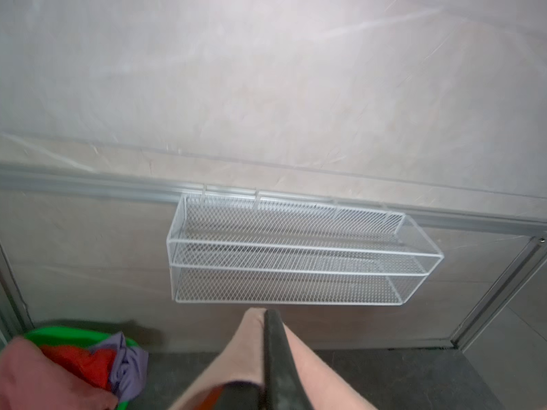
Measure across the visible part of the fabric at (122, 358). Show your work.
Physical size ≈ 12.3 cm
Endpoints: (110, 336), (140, 391)
Apparent size = sqrt((140 - 110)^2 + (391 - 336)^2) = 63 px
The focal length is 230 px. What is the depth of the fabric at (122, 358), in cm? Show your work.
Distance = focal length * physical size / apparent size = 230 * 12.3 / 63 = 44.9 cm
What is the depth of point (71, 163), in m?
0.399
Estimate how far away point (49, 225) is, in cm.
44.6
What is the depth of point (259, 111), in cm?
39.6
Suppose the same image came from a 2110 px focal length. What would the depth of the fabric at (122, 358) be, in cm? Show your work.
Distance = focal length * physical size / apparent size = 2110 * 12.3 / 63 = 412.0 cm
